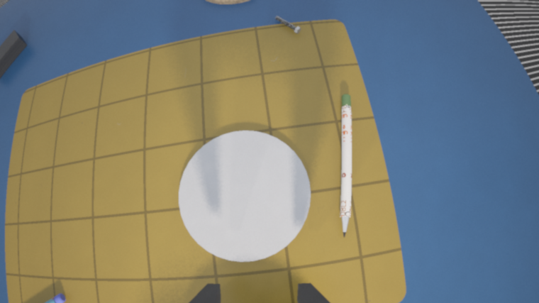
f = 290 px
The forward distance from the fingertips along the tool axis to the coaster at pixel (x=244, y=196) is 0.053 m.
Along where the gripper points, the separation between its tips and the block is 0.142 m.
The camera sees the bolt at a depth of 0.248 m.
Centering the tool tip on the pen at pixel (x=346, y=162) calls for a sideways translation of 0.064 m right.
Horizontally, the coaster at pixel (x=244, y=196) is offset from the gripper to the left.
